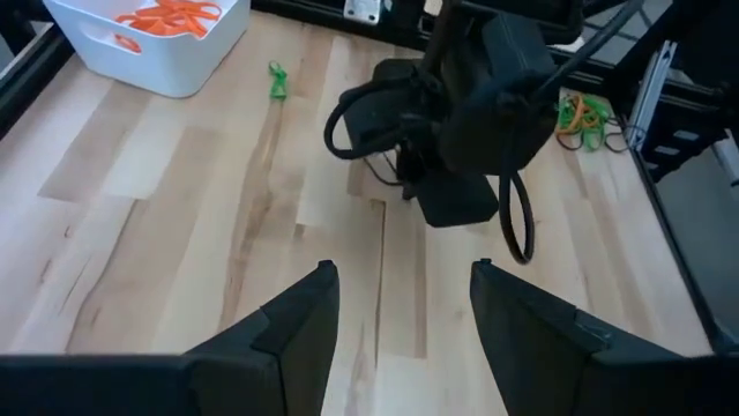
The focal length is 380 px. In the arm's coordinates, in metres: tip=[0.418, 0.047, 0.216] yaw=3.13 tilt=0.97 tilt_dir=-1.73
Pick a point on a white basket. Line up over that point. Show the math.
White basket: at (170, 69)
Where the gripper would land: (325, 395)
Offset right in the image ≈ -0.183 m
Offset up in the image ≈ 0.279 m
Image right, in the arm's axes = (cos(yaw), sin(yaw)) = (cos(3.13), sin(3.13)) = (-1.000, 0.012)
Image up, in the arm's axes = (-sin(yaw), cos(yaw)) = (-0.012, -1.000)
Move = offset right · image right + offset up · image up = -0.183 · (-1.000, 0.012) + 0.279 · (-0.012, -1.000) = (0.180, -0.281) m
Goal = tip + move = (0.418, 0.047) + (0.180, -0.281) = (0.598, -0.234) m
Length of the move = √(0.180² + (-0.281)²) = 0.334 m
Lined up before moving (within 0.02 m)? 0.334 ≥ 0.02, so no
